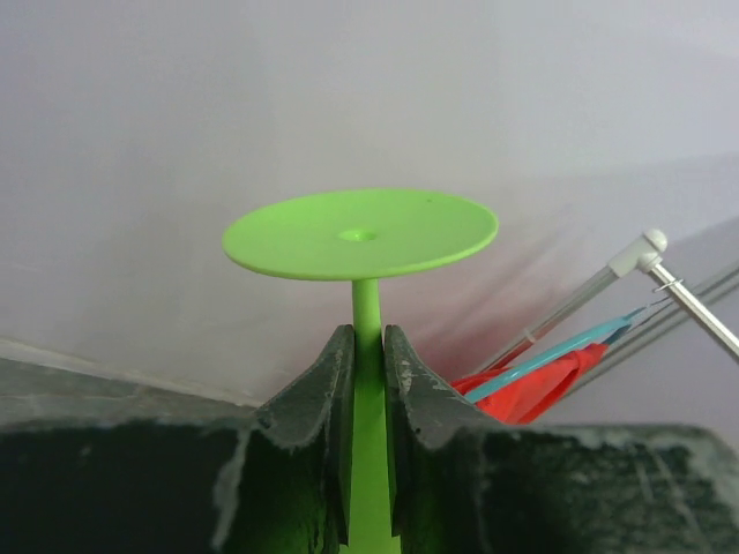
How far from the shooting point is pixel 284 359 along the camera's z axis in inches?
24.98

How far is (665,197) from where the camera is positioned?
1.916 ft

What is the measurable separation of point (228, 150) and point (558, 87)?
0.323 metres

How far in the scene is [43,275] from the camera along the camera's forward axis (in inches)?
18.34

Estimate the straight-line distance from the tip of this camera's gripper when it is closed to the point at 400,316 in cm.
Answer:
47.6

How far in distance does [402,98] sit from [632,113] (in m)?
0.260

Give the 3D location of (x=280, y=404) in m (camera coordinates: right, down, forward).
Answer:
(-0.018, 0.024, 0.086)

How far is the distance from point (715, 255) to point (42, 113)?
88.5 centimetres

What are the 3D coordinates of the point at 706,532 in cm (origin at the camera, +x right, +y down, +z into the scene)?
(2.1, 1.7, 2.9)

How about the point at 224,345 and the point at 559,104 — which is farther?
the point at 224,345

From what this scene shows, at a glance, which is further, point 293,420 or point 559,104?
point 559,104

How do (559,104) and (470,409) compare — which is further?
(559,104)

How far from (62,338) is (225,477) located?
618 mm

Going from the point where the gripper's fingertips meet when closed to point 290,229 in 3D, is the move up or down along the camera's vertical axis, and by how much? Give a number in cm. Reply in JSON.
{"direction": "up", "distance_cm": 3.3}

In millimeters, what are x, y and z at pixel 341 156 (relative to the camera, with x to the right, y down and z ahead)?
(-34, -117, 438)

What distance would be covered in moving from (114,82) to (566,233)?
1.709 feet

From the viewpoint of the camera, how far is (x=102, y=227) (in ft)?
1.450

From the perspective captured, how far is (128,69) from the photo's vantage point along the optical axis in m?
0.353

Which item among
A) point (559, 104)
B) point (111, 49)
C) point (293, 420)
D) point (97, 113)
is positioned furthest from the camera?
point (559, 104)

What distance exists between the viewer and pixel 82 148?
1.269 feet

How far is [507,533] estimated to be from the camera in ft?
0.096

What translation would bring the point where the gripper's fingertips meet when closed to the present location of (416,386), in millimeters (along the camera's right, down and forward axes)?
(11, 4, -55)

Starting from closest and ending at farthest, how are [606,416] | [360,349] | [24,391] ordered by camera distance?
[360,349] < [24,391] < [606,416]

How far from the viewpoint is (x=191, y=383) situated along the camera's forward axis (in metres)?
0.628

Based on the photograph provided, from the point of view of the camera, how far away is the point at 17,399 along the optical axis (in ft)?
1.619

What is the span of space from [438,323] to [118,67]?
481 millimetres

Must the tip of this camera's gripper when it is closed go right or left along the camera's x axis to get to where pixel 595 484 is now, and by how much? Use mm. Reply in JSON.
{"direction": "right", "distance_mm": 18}
